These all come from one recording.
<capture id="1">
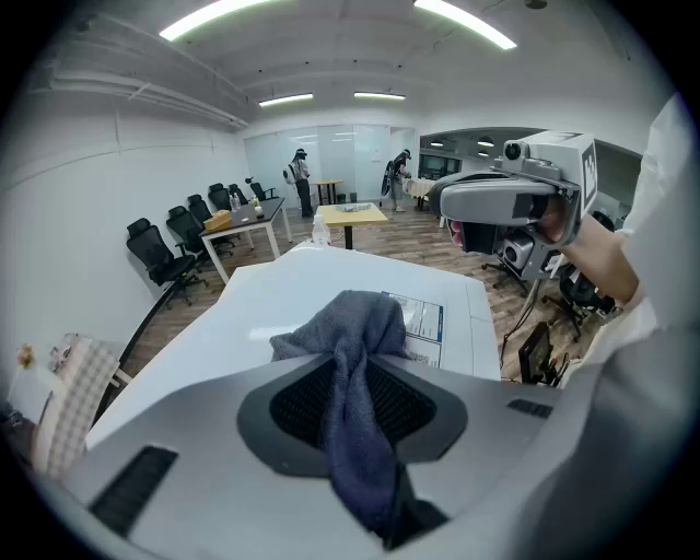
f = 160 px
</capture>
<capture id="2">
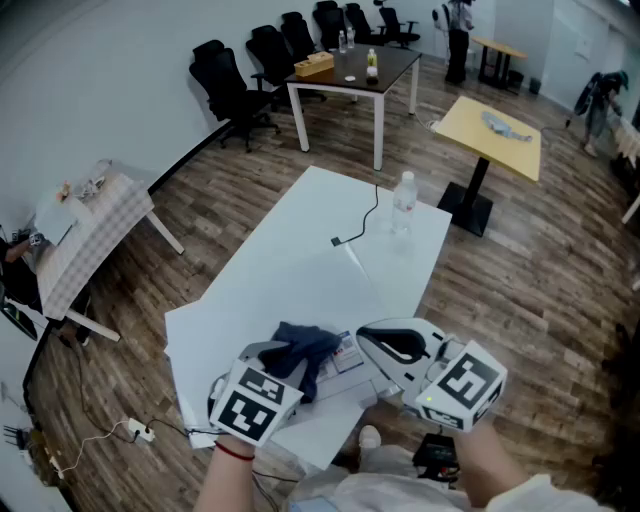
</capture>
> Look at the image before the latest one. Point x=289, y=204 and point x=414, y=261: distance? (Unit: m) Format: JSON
{"value_m": 4.22}
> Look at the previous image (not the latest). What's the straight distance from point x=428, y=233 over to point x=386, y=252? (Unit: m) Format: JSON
{"value_m": 1.14}
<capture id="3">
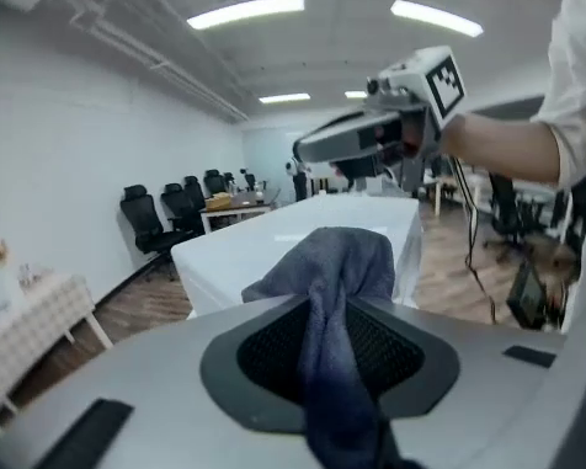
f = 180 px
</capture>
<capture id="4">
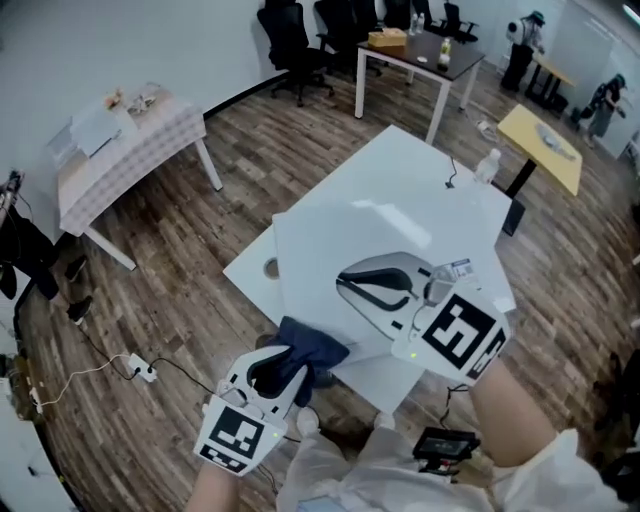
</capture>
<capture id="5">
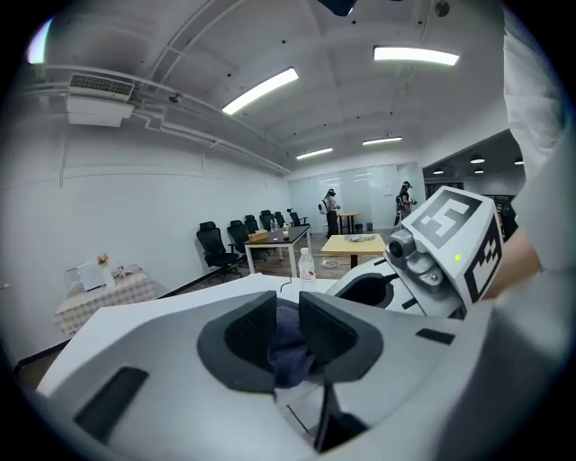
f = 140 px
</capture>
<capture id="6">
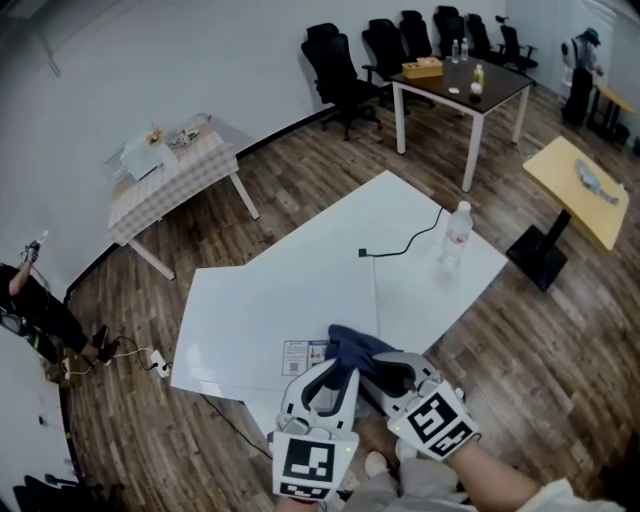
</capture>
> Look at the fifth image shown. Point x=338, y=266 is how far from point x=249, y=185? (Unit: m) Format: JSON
{"value_m": 3.21}
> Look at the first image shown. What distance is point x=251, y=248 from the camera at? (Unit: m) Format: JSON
{"value_m": 2.57}
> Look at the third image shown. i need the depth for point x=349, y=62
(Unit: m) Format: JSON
{"value_m": 3.15}
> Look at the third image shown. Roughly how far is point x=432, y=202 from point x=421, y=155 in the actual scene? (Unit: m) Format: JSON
{"value_m": 4.66}
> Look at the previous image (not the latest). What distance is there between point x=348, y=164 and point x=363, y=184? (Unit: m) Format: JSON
{"value_m": 0.90}
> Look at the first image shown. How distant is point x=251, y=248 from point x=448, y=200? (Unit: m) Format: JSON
{"value_m": 3.06}
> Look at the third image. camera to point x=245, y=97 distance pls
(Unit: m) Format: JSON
{"value_m": 4.52}
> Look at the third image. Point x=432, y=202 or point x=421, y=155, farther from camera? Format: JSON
{"value": "point x=432, y=202"}
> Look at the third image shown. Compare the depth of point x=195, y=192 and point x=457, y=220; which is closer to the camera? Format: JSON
{"value": "point x=457, y=220"}
